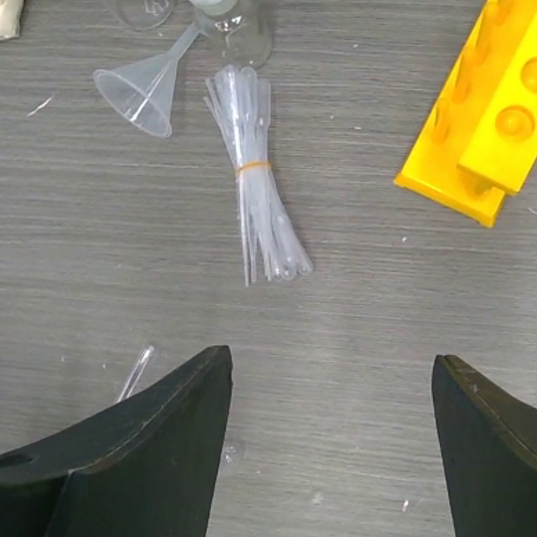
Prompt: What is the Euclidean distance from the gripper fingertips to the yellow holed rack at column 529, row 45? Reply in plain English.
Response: The yellow holed rack at column 529, row 45 is located 25.5 centimeters from the end effector's fingertips.

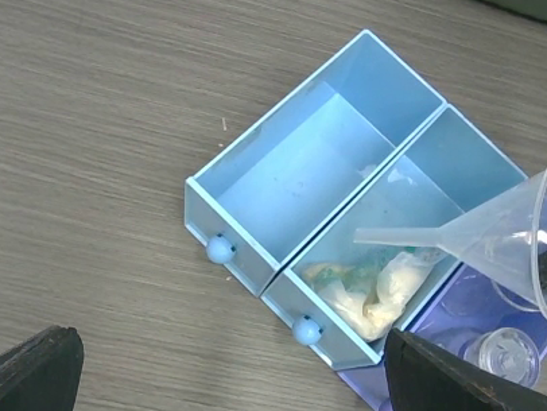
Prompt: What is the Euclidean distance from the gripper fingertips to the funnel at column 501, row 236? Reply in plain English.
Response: The funnel at column 501, row 236 is located 13.4 centimeters from the end effector's fingertips.

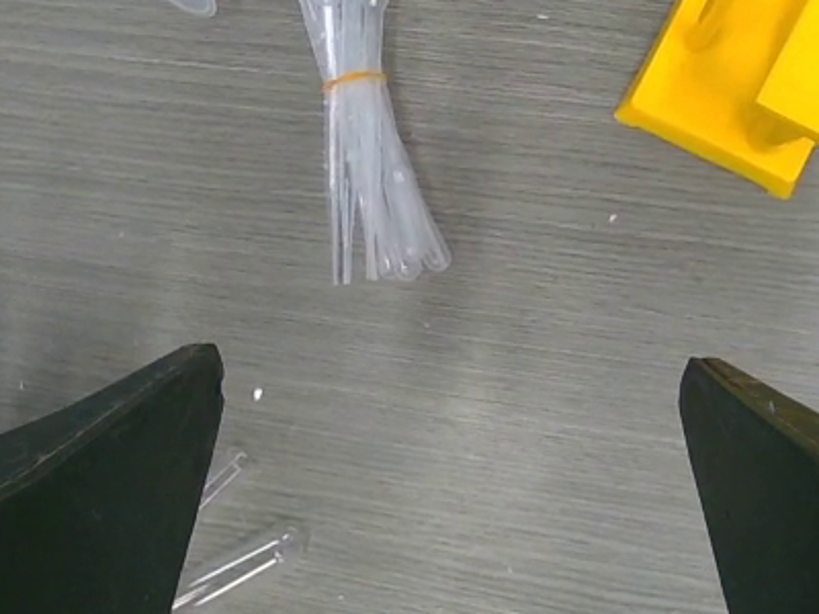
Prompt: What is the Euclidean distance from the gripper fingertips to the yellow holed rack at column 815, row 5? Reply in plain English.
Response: The yellow holed rack at column 815, row 5 is located 17.7 centimeters from the end effector's fingertips.

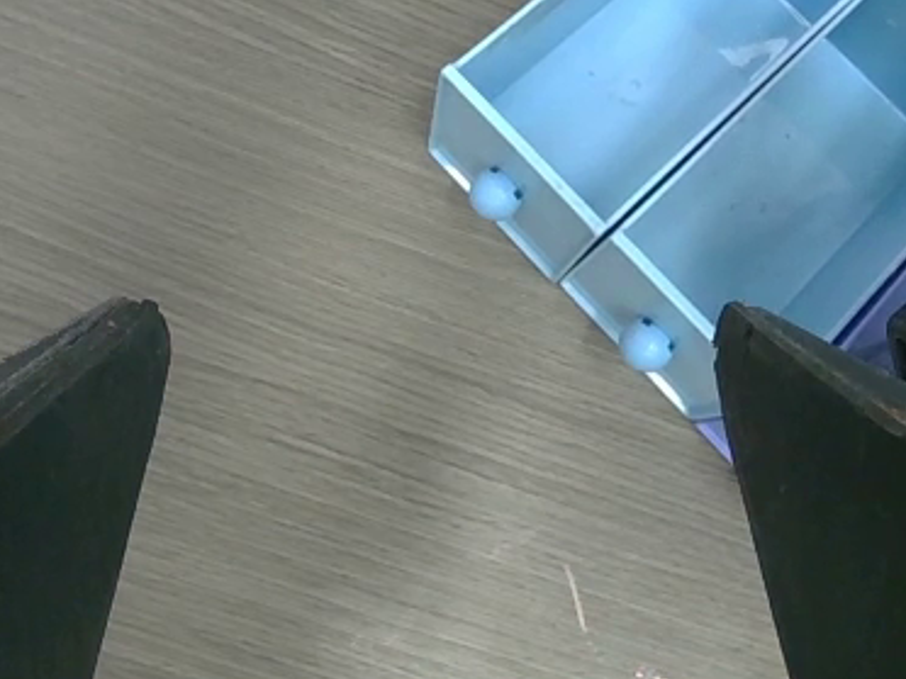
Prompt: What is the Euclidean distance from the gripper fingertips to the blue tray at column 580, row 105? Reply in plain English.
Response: The blue tray at column 580, row 105 is located 25.5 centimeters from the end effector's fingertips.

